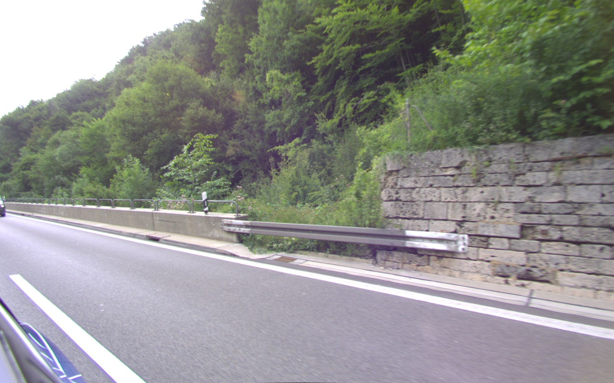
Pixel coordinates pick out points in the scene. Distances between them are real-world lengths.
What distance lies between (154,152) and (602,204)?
87.1ft

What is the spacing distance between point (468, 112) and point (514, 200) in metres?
1.87

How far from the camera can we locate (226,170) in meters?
22.6

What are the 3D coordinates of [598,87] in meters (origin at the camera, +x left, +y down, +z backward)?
(-4.69, -1.58, -5.05)

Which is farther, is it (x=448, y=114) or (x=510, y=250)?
(x=448, y=114)

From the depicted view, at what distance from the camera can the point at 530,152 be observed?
5155mm

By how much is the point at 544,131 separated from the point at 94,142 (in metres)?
42.2

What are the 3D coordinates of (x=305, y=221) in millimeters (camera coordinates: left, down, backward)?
(-89, 837, -8723)

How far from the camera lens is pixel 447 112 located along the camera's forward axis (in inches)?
251

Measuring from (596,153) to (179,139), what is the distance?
25.9m

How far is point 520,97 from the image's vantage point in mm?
5390

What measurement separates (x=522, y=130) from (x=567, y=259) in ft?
7.31

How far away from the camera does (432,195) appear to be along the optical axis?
19.6 feet

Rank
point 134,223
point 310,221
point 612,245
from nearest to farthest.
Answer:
1. point 612,245
2. point 310,221
3. point 134,223

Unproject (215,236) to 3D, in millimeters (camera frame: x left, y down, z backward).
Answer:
(2521, 1319, -9252)

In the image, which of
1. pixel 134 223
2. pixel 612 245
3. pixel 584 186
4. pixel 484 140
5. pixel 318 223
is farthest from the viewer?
pixel 134 223

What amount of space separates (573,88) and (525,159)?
4.01 ft

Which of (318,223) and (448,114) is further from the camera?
(318,223)

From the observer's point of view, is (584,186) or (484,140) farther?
(484,140)

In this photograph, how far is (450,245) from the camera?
548 centimetres

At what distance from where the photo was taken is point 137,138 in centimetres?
2709

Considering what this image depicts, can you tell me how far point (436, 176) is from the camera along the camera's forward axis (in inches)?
237

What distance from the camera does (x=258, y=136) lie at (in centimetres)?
2283
